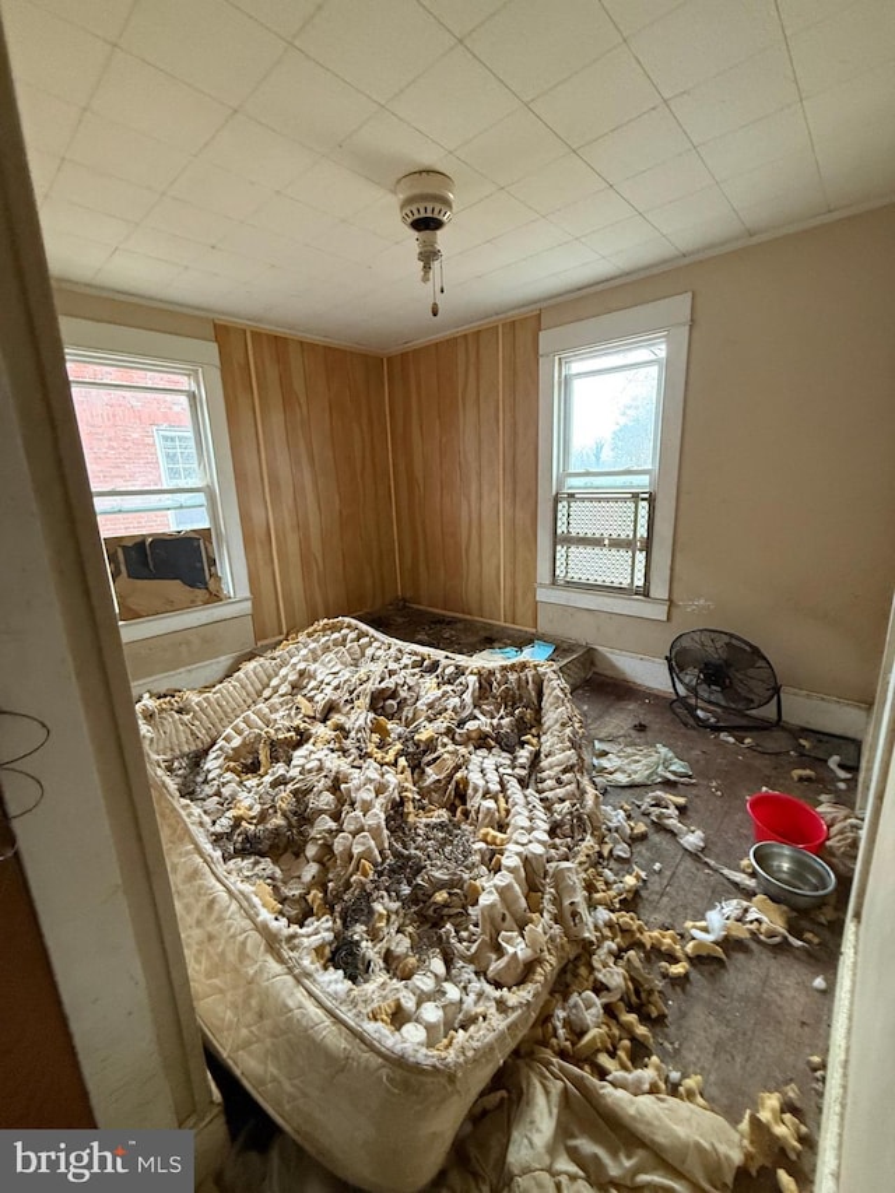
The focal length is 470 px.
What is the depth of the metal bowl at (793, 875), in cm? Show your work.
Endpoints: (748, 854), (836, 889)
Actual size ≈ 33.1 cm
Size in pixels = √((836 − 748)² + (889 − 854)²) = 95 px
Distance = focal length × actual size ÷ size in pixels = 470 × 33.1 ÷ 95 = 163.8 cm
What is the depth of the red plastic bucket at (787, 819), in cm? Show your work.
Endpoints: (747, 812), (827, 829)
Actual size ≈ 32.4 cm
Size in pixels = √((827 − 747)² + (829 − 812)²) = 82 px
Distance = focal length × actual size ÷ size in pixels = 470 × 32.4 ÷ 82 = 185.7 cm
